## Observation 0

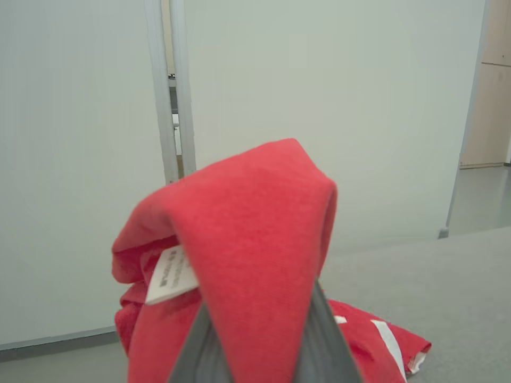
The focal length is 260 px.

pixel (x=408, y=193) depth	92.6 cm.
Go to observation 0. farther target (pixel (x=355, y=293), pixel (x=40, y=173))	Pixel (x=40, y=173).
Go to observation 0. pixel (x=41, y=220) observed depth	64.7 cm.
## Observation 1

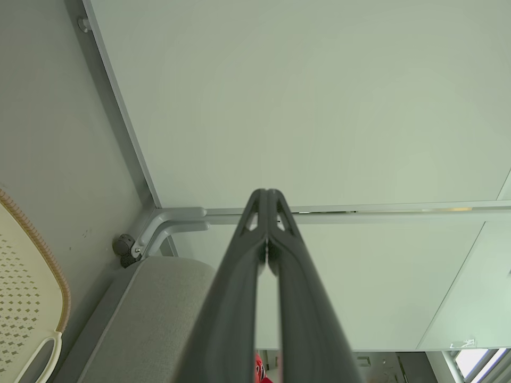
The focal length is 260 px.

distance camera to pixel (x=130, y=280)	69.3 cm.
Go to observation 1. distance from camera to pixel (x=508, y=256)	97.1 cm.
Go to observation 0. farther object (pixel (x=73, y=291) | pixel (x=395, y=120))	Pixel (x=395, y=120).
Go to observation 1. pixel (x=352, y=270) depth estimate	106.9 cm.
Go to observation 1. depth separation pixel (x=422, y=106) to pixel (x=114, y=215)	12.3 cm.
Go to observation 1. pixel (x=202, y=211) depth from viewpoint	92.8 cm.
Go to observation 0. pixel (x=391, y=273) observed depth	51.9 cm.
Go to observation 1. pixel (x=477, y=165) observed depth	75.7 cm.
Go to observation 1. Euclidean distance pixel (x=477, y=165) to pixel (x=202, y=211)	88.2 cm.
